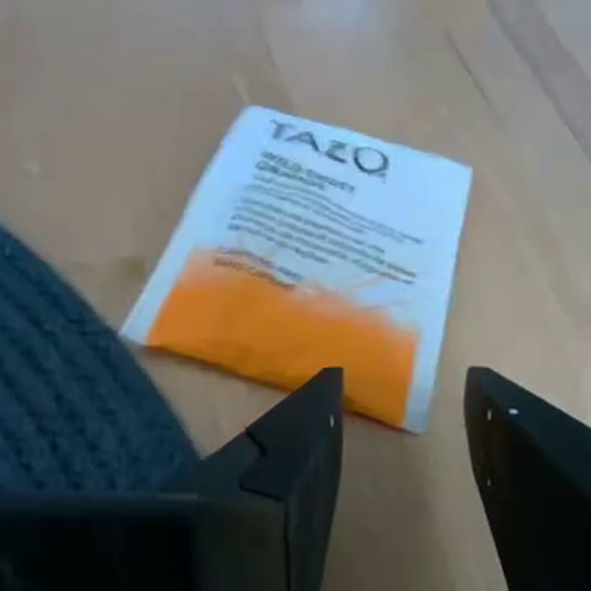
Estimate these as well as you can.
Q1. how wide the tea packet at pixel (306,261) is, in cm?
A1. 7.1 cm.

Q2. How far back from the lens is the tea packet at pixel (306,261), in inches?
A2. 5.3 in.

